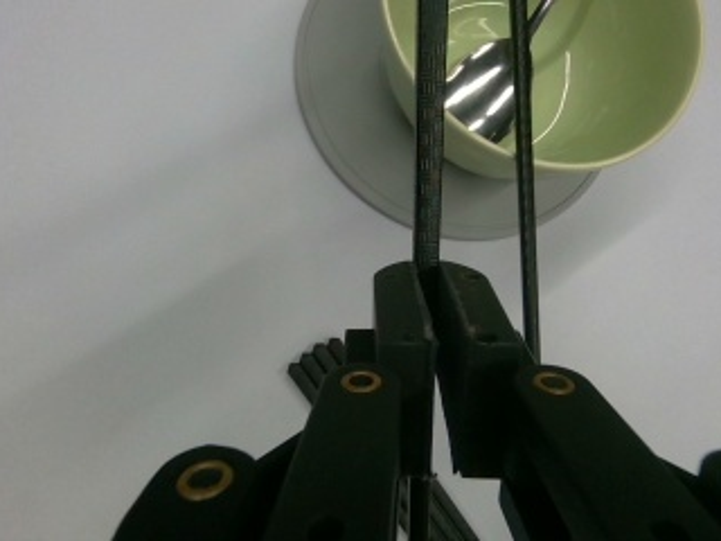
distance the grey saucer seen at (341, 125) to the green bowl seen at (629, 102) (meters)	0.12
the green bowl seen at (629, 102) distance to camera (meters)	0.19
range to the grey saucer seen at (341, 125) (meters)	0.22
viewer distance to the metal spoon seen at (474, 93) (meters)	0.19
